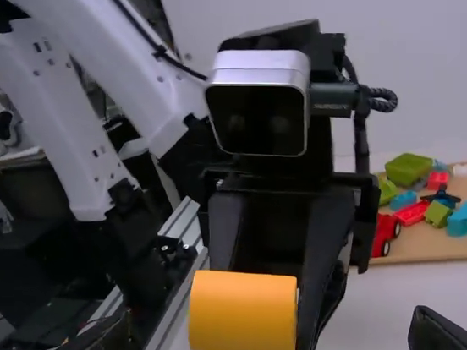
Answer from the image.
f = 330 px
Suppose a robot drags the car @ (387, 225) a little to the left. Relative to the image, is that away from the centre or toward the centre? toward the centre
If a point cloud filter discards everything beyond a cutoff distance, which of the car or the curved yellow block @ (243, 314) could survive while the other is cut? the curved yellow block
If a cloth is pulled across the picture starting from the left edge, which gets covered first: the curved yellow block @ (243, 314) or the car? the curved yellow block
